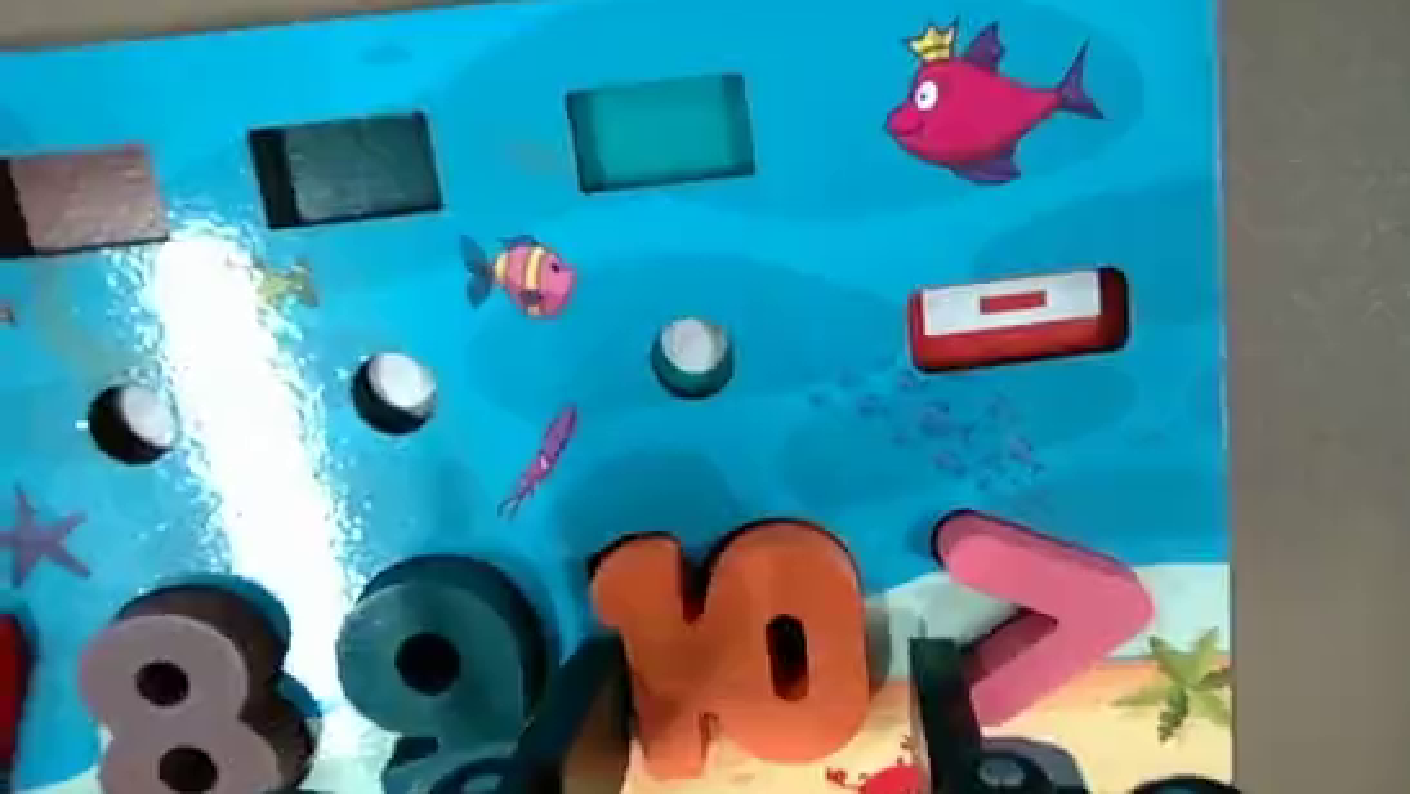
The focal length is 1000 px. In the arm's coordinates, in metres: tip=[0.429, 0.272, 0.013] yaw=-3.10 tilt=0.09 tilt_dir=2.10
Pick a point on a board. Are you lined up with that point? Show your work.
Board: pixel (772, 197)
Going straight down, the gripper lands at: (773, 676)
Gap right in the picture: about 0.002 m
Gap up in the picture: about 0.074 m
Picture right, in the arm's axes = (cos(yaw), sin(yaw)) = (cos(-3.10), sin(-3.10)) = (-0.999, -0.042)
Picture up, in the arm's axes = (-sin(yaw), cos(yaw)) = (0.042, -0.999)
Move = gap right * picture right + gap up * picture up = 0.002 * (-0.999, -0.042) + 0.074 * (0.042, -0.999) = (0.001, -0.074) m
Goal = tip + move = (0.429, 0.272) + (0.001, -0.074) = (0.430, 0.198) m
Distance to move = sqrt(0.001^2 + (-0.074)^2) = 0.074 m
Lined up (within 0.02 m)? 0.074 >= 0.02, so no
